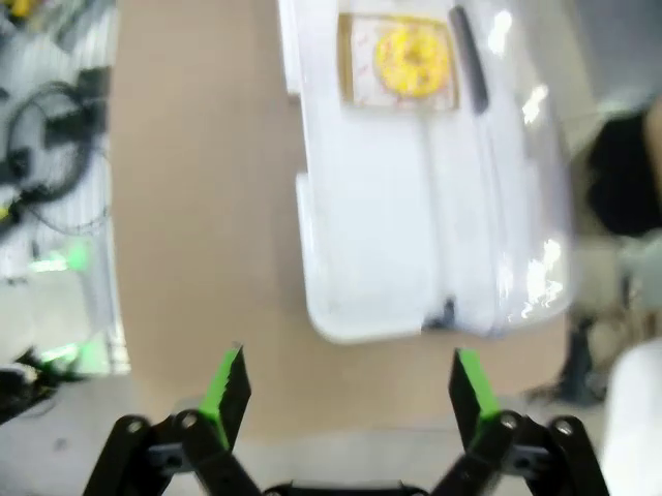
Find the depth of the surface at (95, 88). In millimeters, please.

535 mm

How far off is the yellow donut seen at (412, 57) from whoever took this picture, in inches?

15.9 in

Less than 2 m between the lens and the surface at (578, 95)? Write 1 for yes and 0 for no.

1

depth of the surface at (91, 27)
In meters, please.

0.540 m

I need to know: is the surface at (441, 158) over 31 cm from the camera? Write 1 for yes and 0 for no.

1

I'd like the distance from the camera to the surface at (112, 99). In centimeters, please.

41.5 cm

